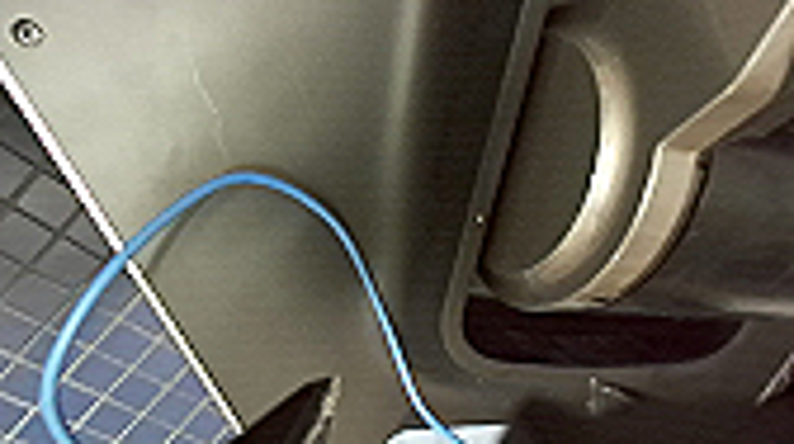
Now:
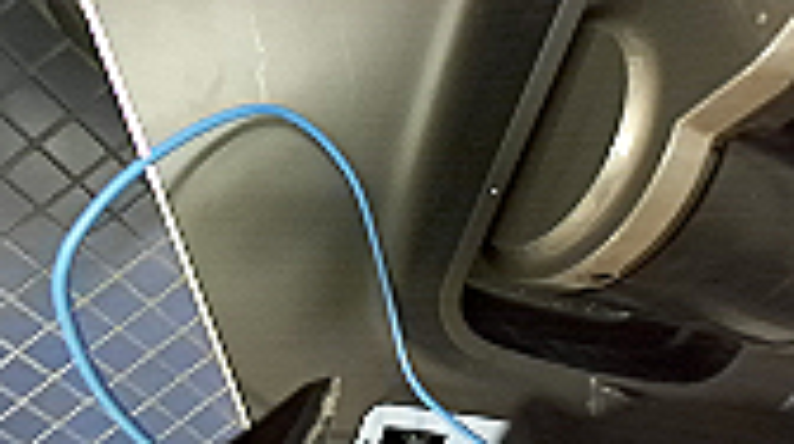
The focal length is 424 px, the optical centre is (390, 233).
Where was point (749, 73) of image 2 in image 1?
[725, 97]
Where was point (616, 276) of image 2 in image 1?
[616, 295]
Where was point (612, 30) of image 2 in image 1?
[575, 40]
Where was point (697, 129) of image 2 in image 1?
[679, 150]
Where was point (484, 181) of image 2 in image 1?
[467, 210]
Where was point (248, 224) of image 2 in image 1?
[233, 289]
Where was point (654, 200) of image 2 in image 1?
[643, 227]
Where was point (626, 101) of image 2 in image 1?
[601, 124]
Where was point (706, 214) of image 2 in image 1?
[698, 231]
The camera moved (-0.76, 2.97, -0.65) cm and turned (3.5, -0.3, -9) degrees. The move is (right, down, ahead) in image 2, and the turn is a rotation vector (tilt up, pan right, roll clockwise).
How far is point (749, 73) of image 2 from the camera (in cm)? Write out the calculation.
Match in image 1: (725, 97)
Lens distortion: small
Without the rotation = (725, 97) rotated by (-3.5, 0.3, 9) degrees = (739, 178)
Shift in y = 178 - 73 = 105 px
Pixels from centre = 178 - 233 = -55 px
Depth = (focal length * move down - pixels from centre * move ahead) / shift = (424 * 2.97 - (-55) * (-0.65)) / 105 = (1259.28 - 35.75) / 105 = 1223.53 / 105 = 11.7 cm
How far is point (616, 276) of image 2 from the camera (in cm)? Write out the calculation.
Match in image 1: (616, 295)
Lens distortion: small
Without the rotation = (616, 295) rotated by (-3.5, 0.3, 9) degrees = (607, 357)
Shift in y = 357 - 276 = 81 px
Pixels from centre = 357 - 233 = 124 px
Depth = (focal length * move down - pixels from centre * move ahead) / shift = (424 * 2.97 - 124 * (-0.65)) / 81 = (1259.28 - (-80.6)) / 81 = 1339.88 / 81 = 16.5 cm
